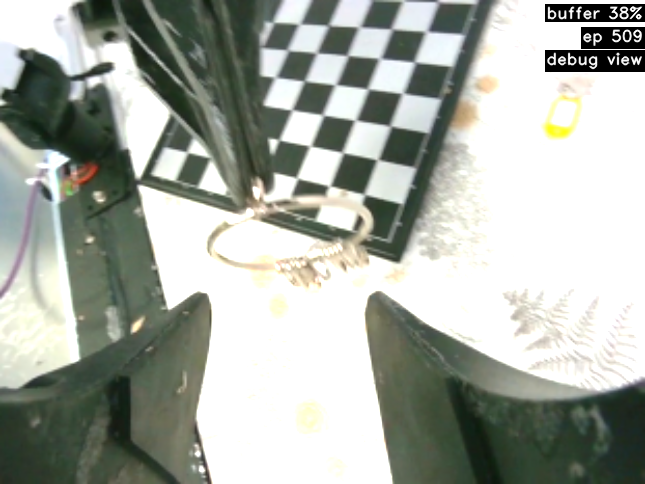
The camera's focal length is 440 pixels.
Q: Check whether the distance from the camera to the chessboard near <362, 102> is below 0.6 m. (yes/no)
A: yes
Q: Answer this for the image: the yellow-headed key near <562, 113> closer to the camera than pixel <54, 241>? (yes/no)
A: yes
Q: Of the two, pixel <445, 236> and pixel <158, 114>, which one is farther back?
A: Measured from the camera, the farther of pixel <445, 236> and pixel <158, 114> is pixel <158, 114>.
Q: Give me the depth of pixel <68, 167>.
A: Looking through the camera, pixel <68, 167> is about 0.565 m away.
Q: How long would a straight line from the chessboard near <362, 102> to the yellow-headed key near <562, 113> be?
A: The direct distance between the chessboard near <362, 102> and the yellow-headed key near <562, 113> works out to 0.176 m.
